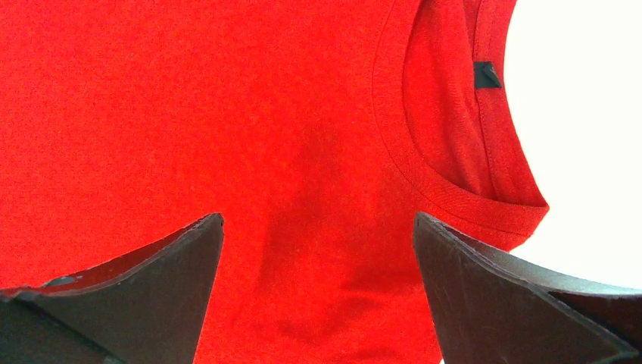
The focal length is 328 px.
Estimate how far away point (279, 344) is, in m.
0.196
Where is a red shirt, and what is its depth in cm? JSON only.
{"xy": [228, 99], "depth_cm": 19.6}
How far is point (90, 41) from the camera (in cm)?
19.5
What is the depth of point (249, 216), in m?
0.196
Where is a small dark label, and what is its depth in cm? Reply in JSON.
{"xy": [486, 74], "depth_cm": 19.7}
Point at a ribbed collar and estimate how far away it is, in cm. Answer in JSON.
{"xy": [454, 197], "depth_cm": 19.6}
